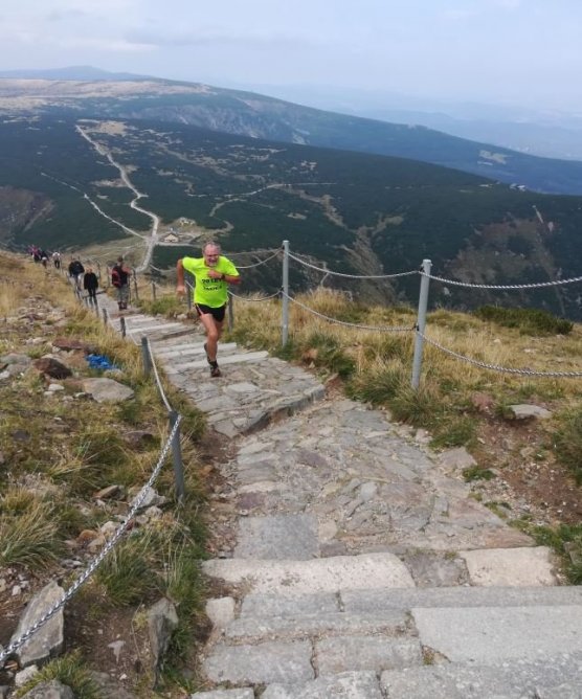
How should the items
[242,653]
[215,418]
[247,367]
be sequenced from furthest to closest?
1. [247,367]
2. [215,418]
3. [242,653]

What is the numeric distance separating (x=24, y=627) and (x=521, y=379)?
5.85 m

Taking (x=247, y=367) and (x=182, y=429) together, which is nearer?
(x=182, y=429)

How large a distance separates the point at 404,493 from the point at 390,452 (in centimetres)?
77

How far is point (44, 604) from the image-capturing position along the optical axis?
2.72 m

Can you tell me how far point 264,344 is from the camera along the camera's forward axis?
9180 mm

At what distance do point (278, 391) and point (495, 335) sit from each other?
696cm

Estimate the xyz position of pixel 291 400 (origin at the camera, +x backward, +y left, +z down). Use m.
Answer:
(-6.70, -0.01, 0.62)

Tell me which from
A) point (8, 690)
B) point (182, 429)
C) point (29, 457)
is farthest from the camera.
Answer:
point (182, 429)

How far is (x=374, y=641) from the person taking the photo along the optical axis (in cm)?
272

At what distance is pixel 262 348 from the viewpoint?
9.11m

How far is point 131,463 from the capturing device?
4406 millimetres

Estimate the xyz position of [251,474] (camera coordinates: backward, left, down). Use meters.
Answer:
(-5.18, 0.37, 1.17)

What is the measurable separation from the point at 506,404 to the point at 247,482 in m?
2.85

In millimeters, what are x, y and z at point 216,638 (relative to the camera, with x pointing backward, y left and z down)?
(-2869, 389, 1504)

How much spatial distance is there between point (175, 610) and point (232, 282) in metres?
5.41

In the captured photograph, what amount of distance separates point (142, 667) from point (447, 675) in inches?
54.3

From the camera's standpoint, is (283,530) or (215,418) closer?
(283,530)

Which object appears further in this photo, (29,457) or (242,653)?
(29,457)

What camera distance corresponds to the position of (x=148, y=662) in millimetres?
2555

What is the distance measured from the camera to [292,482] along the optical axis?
5004 millimetres

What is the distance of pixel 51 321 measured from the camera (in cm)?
1078

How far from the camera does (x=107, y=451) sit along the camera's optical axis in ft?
14.7
